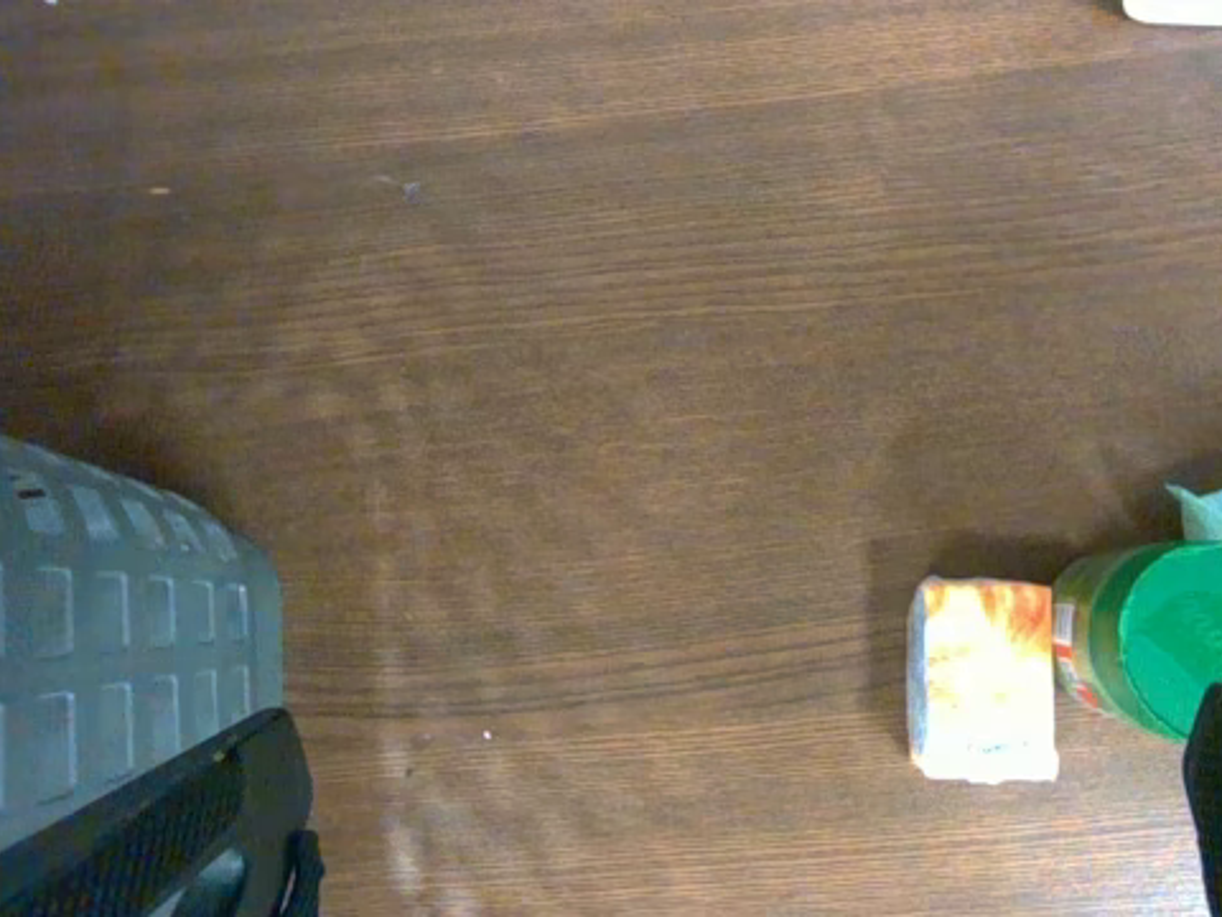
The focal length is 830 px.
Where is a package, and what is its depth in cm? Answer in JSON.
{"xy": [976, 635], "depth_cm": 32.1}
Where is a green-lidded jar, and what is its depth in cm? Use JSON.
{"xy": [1187, 615], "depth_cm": 26.4}
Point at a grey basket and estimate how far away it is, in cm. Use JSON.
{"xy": [95, 602], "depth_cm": 24.0}
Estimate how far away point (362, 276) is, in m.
0.395
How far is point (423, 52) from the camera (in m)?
0.415
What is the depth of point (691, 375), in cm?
37.7
